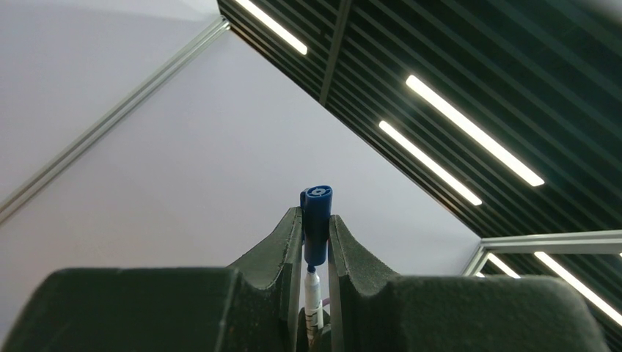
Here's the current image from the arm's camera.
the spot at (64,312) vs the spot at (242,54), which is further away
the spot at (242,54)
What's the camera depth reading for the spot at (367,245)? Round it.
roughly 85 centimetres
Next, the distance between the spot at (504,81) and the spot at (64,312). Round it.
roughly 188 centimetres
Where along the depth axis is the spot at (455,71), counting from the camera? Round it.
roughly 177 centimetres
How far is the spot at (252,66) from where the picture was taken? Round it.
roughly 94 centimetres
